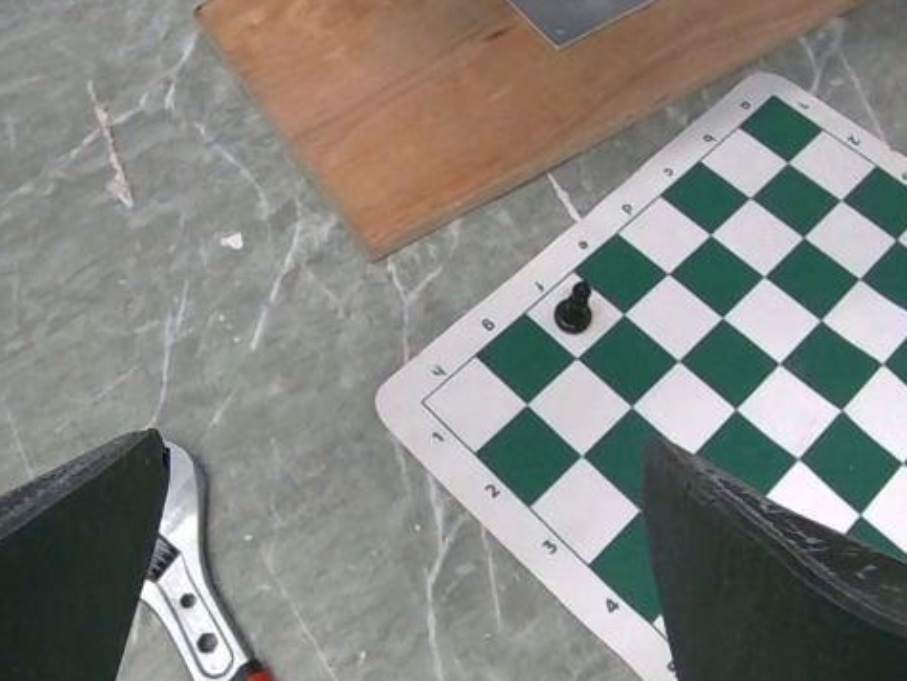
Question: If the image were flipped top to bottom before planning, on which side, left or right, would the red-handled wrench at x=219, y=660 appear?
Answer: left

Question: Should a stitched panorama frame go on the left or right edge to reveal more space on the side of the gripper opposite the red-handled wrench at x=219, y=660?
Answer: right

